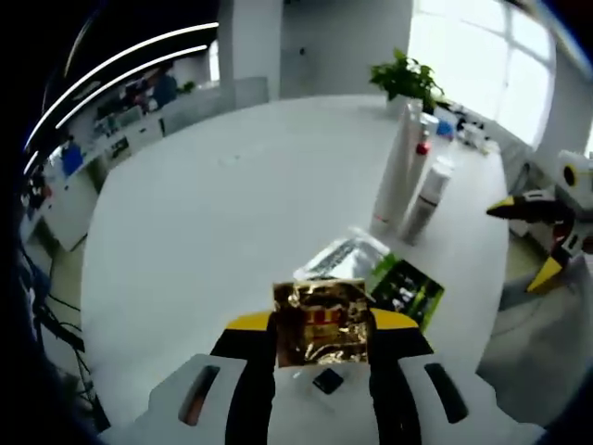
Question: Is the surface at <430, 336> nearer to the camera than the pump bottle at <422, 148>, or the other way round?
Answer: The surface at <430, 336>

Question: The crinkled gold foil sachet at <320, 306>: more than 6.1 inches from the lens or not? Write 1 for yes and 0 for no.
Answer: 0

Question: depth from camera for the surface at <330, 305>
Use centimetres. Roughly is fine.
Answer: 12 centimetres

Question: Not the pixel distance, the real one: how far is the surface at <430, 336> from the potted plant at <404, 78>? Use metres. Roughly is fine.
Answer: 1.02 metres

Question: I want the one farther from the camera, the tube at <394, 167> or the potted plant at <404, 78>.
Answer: The potted plant

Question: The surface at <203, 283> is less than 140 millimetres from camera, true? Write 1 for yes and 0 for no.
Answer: 0

